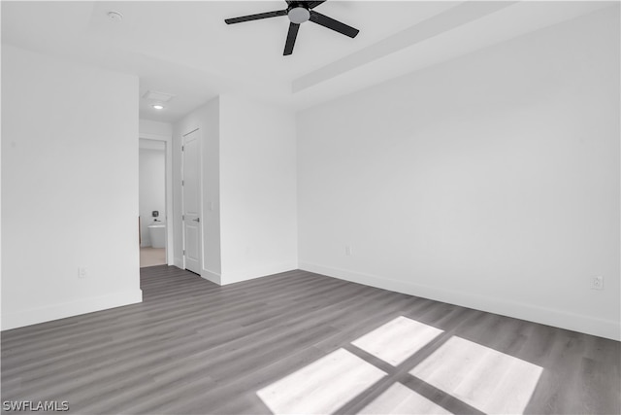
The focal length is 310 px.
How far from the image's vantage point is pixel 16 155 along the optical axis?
2.94 metres

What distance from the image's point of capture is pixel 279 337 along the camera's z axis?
8.71 feet

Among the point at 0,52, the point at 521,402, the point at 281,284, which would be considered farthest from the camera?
the point at 281,284

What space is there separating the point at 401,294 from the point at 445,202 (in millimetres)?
1258

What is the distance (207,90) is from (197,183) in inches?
58.1

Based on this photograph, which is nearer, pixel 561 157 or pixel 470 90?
pixel 561 157

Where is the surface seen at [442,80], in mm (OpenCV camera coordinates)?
(1497, -1436, 3469)

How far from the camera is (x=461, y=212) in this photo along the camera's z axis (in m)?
3.36

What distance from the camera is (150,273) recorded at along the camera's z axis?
511cm

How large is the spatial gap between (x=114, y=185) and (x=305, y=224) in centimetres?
283

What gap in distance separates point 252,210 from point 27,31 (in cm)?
306

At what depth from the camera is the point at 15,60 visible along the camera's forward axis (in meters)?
2.95

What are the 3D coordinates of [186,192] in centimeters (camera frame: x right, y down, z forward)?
(-216, -25, 535)

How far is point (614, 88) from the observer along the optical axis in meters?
2.47

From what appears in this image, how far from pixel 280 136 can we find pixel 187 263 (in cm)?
274

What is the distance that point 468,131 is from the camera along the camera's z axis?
329cm

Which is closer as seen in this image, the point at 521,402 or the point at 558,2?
the point at 521,402

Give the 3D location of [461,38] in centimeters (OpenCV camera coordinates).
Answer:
(143, -161, 292)

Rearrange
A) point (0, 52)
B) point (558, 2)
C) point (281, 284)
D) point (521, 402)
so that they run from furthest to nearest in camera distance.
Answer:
point (281, 284), point (0, 52), point (558, 2), point (521, 402)

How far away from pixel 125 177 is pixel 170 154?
237 centimetres

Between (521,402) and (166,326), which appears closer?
(521,402)

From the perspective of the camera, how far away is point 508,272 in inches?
119

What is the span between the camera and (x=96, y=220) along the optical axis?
338 cm
